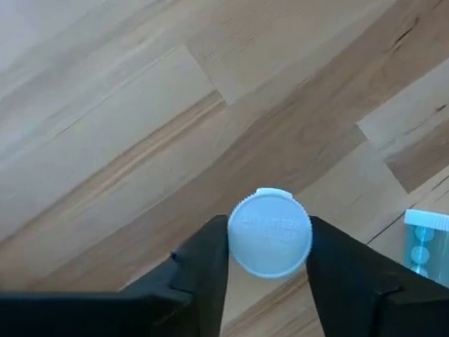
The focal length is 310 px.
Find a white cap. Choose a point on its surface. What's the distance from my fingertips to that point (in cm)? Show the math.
Where the fingertips would meet: pixel (272, 231), depth ≈ 11.0 cm
White cap: pixel (270, 226), depth ≈ 9.5 cm
Forward = object depth - fingertip depth = 9.5 - 11.0 = -1.5 cm
Right of the fingertips ≈ -0.2 cm
Down from the fingertips ≈ -0.4 cm
Total distance = √(forward² + right² + down²) = √((-1.5)² + (-0.2)² + (-0.4)²) = 1.6 cm
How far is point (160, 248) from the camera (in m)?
0.16
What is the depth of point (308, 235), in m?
0.10
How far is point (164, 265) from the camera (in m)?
0.07
